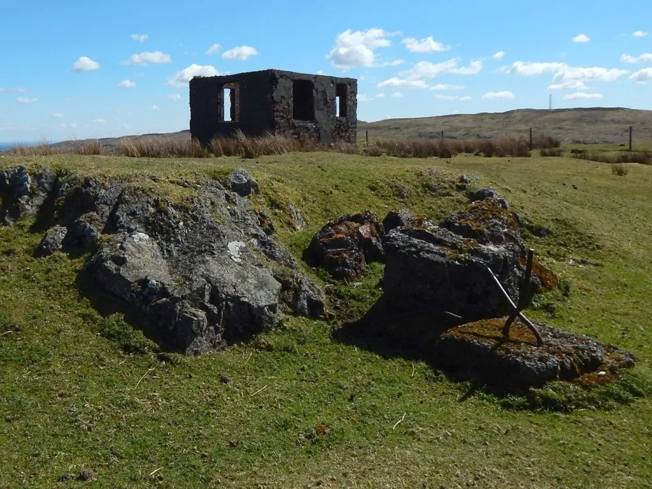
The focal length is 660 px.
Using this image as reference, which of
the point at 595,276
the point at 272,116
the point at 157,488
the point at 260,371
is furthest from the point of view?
the point at 272,116

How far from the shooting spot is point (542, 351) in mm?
6781

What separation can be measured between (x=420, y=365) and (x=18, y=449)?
156 inches

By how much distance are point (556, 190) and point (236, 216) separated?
32.0 ft

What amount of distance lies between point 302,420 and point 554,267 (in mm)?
6107

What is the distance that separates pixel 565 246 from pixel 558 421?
6664 mm

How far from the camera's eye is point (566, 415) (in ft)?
20.2

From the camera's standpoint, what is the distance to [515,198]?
556 inches

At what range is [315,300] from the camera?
27.1ft

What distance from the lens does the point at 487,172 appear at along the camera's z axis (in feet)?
57.1

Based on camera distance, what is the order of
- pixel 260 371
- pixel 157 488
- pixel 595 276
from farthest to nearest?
pixel 595 276 → pixel 260 371 → pixel 157 488

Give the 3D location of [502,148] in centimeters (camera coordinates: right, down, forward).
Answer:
(693, -376, 2605)

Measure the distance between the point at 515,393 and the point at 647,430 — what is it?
1.19 meters

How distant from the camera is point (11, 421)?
5.47m

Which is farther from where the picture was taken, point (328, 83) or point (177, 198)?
point (328, 83)

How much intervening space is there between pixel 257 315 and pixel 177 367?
3.90 ft

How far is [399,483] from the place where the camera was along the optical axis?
4.94 m

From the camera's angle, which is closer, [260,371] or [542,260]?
[260,371]

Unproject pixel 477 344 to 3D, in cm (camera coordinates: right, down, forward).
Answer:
(160, 106, 704)

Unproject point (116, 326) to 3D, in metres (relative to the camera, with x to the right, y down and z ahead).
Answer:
(-2.22, 0.87, 7.03)

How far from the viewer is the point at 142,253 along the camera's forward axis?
26.0 feet

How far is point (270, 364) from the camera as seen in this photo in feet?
22.8

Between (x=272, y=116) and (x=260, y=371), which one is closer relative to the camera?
(x=260, y=371)
